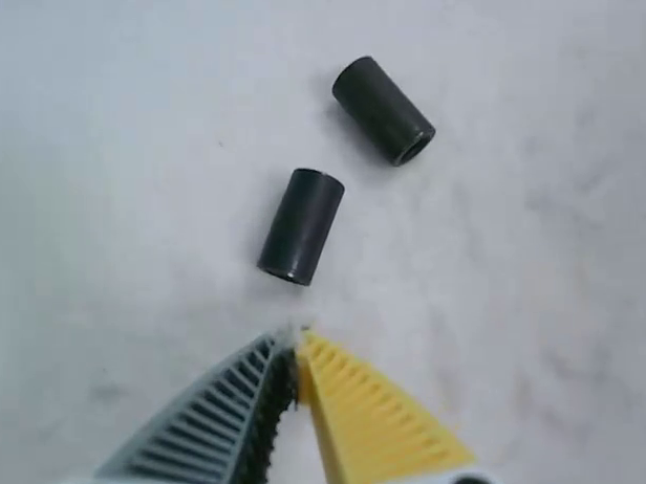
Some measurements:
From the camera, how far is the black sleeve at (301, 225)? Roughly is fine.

approx. 14 centimeters

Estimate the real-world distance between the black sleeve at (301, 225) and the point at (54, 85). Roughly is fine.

approx. 11 centimeters

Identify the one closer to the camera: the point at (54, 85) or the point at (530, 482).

the point at (530, 482)

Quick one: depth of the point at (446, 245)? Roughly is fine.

approx. 16 centimeters

